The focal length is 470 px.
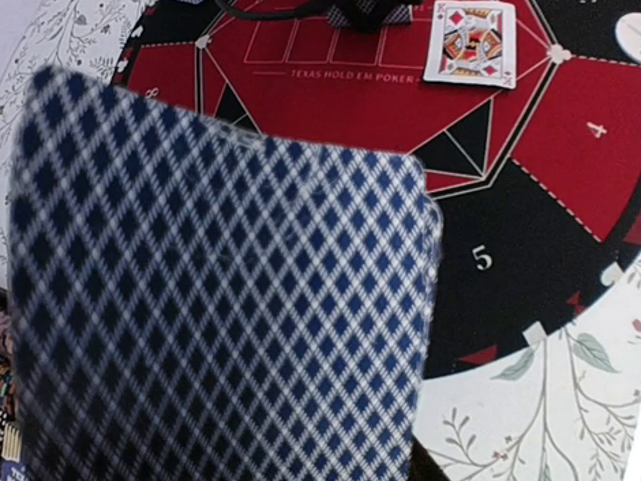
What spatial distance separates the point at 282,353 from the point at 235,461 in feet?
0.05

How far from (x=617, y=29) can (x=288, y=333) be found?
33.9 cm

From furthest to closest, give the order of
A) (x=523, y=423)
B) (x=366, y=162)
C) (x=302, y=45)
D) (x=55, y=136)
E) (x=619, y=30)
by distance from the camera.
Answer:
(x=302, y=45), (x=619, y=30), (x=523, y=423), (x=366, y=162), (x=55, y=136)

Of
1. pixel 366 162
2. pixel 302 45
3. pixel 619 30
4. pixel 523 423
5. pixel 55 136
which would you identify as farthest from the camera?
pixel 302 45

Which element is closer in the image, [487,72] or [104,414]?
[104,414]

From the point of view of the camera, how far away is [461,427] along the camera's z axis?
0.24 m

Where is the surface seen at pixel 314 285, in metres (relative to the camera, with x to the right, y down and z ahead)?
(-0.001, 0.006, 0.064)

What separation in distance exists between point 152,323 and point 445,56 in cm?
30.5

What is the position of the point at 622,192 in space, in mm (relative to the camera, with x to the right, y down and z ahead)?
(185, -26, 243)

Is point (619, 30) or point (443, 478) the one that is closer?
point (443, 478)

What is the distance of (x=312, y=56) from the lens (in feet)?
1.10

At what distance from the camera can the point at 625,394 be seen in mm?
218

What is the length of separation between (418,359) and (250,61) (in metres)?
0.33

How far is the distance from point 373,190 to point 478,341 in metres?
0.21

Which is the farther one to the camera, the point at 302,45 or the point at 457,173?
the point at 302,45

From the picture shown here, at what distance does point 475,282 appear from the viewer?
26.0 cm

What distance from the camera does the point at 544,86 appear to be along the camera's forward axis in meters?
0.28

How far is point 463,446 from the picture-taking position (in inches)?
9.42

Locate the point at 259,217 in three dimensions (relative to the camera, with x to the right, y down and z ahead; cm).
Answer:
(-0.8, -0.3, 6.0)

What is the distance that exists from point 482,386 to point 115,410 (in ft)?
0.78

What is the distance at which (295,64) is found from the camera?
0.34 meters

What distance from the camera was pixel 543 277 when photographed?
24.8 cm

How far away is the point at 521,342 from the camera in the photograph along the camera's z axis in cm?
24.4
